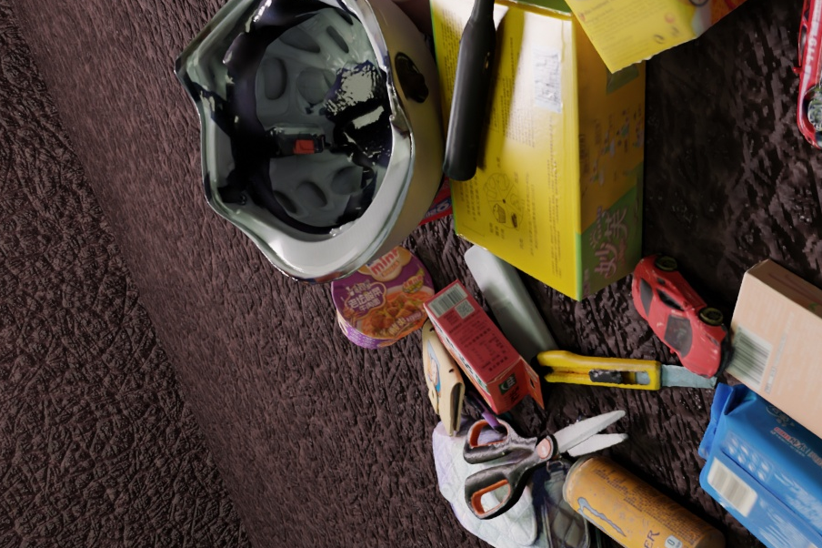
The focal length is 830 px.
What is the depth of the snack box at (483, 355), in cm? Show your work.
Edge pixels: (446, 286), (542, 407)
Real size ≈ 15.1 cm
Size in the image = √((542 − 446)² + (407 − 286)²) = 154 px
Distance from the camera = focal length × real size / size in the image = 830 × 15.1 / 154 = 81.4 cm
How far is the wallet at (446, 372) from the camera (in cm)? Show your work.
Edge pixels: (428, 321), (451, 436)
Real size ≈ 13.1 cm
Size in the image = √((451 − 428)² + (436 − 321)²) = 117 px
Distance from the camera = focal length × real size / size in the image = 830 × 13.1 / 117 = 92.9 cm
